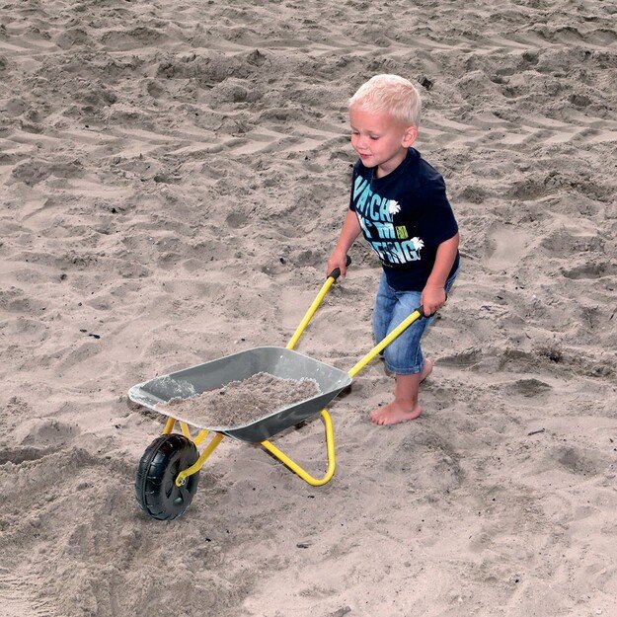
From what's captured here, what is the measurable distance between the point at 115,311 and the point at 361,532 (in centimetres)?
175

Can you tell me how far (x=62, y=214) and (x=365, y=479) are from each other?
8.27 ft

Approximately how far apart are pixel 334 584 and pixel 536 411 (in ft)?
4.27

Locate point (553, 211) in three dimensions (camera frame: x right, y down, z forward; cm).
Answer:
(136, -54, 526)

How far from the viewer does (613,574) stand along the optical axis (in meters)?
2.78

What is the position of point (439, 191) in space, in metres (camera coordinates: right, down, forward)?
(0.46, -0.41, 3.29)

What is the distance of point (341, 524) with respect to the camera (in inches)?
122

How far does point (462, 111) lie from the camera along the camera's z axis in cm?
641

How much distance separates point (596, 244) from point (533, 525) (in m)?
2.28

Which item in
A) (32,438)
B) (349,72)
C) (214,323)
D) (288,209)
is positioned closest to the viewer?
(32,438)

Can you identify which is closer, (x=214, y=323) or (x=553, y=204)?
(x=214, y=323)

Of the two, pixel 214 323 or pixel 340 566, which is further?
pixel 214 323

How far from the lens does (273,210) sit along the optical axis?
203 inches

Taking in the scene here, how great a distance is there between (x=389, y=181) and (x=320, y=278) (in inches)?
53.0

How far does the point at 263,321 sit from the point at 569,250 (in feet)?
5.68

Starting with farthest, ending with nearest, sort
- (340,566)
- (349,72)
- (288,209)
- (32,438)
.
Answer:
(349,72) > (288,209) > (32,438) > (340,566)

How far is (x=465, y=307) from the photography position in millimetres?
4371

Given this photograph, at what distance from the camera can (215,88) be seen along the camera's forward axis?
21.2ft

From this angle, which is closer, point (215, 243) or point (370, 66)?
point (215, 243)

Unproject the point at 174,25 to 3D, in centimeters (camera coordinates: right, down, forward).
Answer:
(-103, -217, 725)

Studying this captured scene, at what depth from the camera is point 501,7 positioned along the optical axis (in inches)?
323

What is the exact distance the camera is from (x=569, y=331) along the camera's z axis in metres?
4.24

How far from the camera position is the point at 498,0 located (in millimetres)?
8406
